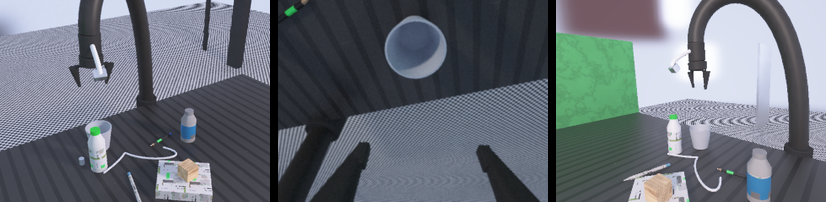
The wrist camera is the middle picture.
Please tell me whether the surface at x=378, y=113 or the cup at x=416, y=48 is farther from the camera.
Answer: surface at x=378, y=113
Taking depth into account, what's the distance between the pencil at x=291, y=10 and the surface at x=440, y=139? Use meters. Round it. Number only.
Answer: 1.59
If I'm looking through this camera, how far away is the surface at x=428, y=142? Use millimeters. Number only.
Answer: 1712
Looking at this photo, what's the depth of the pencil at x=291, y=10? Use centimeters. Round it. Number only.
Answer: 26
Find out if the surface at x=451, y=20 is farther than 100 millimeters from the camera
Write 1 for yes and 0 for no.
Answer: 1
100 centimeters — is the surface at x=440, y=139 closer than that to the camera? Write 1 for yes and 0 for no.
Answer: 0
